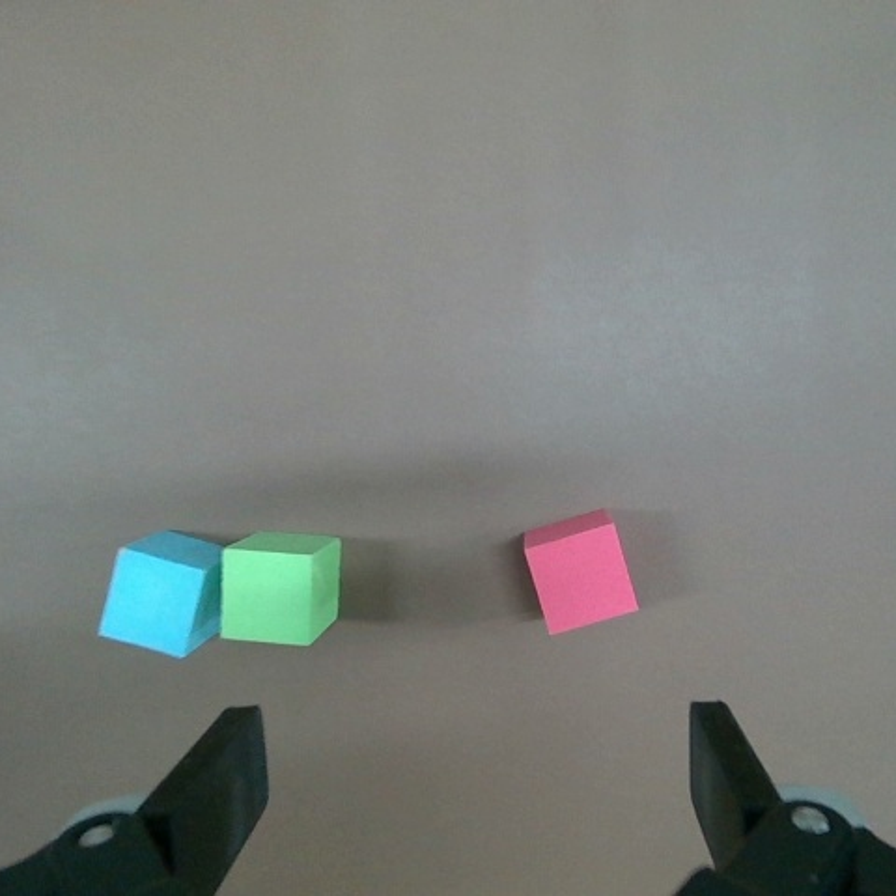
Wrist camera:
> Can you estimate how wide the light blue cube at 165,594 actually is, in cm? No need to be exact. Return JSON.
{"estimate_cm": 7}
> Tell me the distance between the camera and the red block at 581,572. (in cm) No need to be exact. Return JSON.
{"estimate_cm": 46}
> Looking at this photo, what's the depth of the light blue cube at 165,594, in cm? No need to be exact. Return JSON.
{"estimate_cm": 47}
